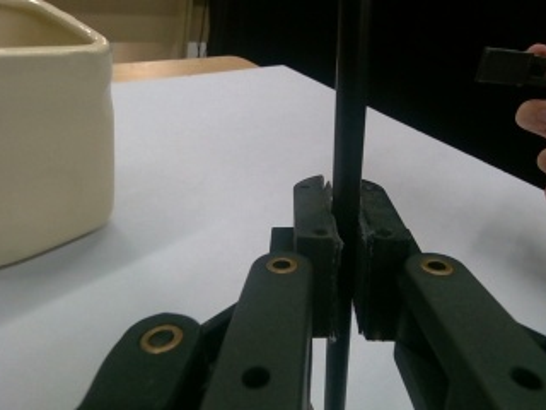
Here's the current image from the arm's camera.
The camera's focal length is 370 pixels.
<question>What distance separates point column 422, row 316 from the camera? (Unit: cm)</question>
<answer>6.5 centimetres.</answer>
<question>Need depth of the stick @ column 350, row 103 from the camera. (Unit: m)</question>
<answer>0.080 metres.</answer>
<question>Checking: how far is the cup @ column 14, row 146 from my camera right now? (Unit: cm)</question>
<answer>16.1 centimetres.</answer>
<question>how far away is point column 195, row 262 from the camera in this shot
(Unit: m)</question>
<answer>0.229 metres.</answer>
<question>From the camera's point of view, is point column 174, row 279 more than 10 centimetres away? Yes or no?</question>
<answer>Yes.</answer>
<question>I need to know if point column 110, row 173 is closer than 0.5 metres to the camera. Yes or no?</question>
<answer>Yes.</answer>
